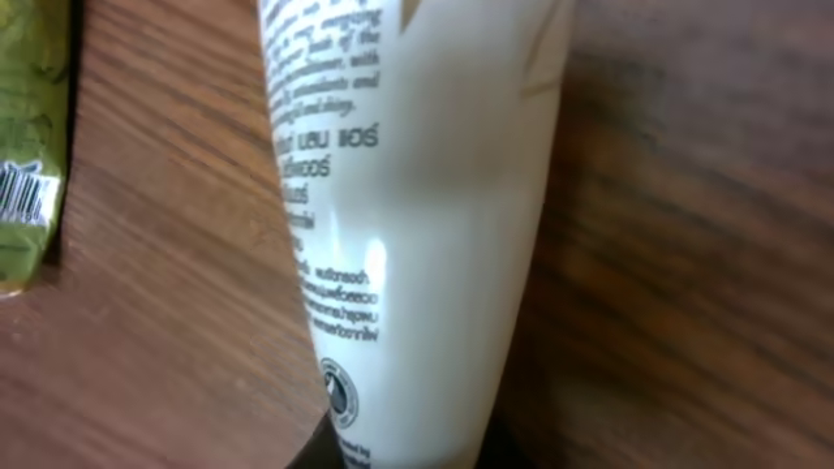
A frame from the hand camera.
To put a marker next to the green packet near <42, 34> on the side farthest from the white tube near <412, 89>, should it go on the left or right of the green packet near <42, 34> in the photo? left
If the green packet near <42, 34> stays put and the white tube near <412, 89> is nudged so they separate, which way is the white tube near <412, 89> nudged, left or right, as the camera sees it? right
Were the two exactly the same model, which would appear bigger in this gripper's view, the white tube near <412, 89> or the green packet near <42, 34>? the white tube
